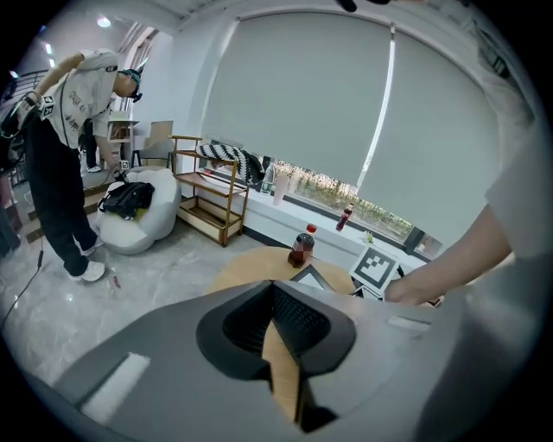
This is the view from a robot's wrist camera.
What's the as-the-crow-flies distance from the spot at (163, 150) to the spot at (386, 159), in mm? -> Close to 2368 mm.
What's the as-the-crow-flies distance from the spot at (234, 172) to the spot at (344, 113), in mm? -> Close to 961 mm.
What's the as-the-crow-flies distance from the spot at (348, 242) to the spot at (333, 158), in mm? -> Close to 685 mm.
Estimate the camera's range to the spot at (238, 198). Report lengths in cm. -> Roughly 115 cm from the viewpoint.
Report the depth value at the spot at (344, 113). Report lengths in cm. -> Its depth is about 78 cm.
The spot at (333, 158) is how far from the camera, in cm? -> The camera is 95 cm from the spot at (333, 158).
